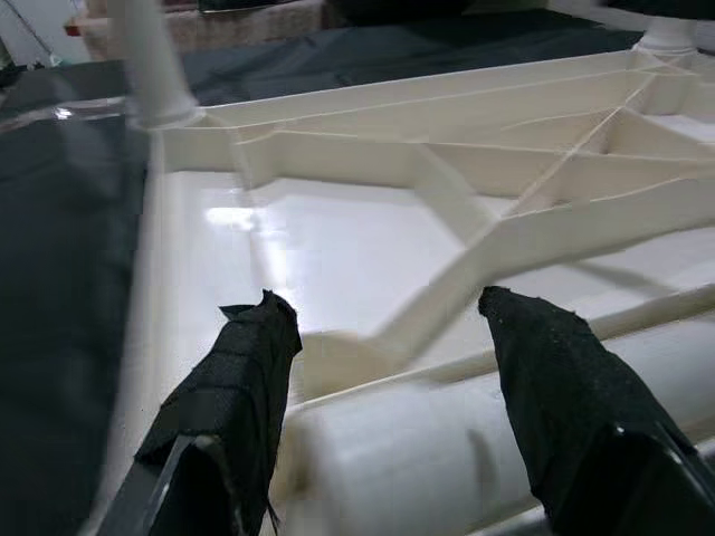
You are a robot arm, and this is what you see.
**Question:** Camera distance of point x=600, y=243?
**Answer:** approx. 8.9 in

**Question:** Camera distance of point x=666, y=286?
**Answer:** approx. 8.0 in

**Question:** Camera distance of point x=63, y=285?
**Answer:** approx. 9.6 in

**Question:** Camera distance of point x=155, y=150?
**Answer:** approx. 12.2 in

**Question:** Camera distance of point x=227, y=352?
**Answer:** approx. 3.0 in

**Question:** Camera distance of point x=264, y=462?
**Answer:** approx. 3.0 in

